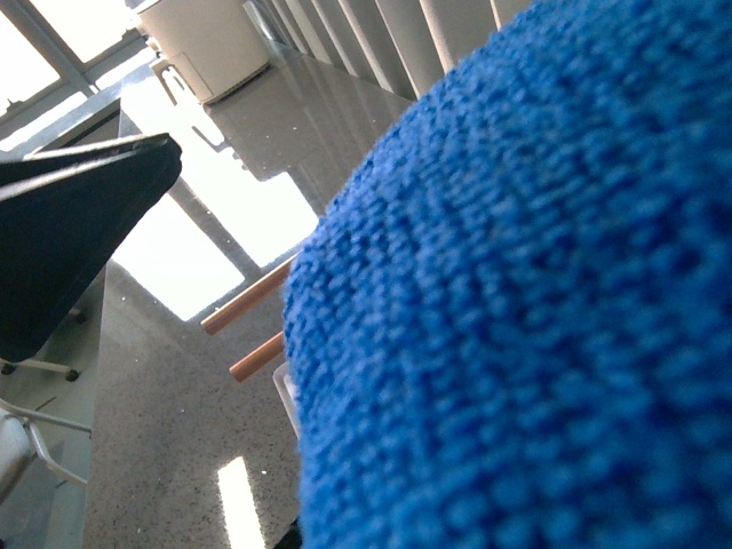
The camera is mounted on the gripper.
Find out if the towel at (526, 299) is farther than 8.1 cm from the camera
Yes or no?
No.
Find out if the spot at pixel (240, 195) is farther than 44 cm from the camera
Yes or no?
Yes.
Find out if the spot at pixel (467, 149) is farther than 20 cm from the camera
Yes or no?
No.
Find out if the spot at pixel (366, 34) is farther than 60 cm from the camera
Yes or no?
Yes.
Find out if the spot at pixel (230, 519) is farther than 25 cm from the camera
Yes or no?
Yes.
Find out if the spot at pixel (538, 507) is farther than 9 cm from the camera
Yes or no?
No.
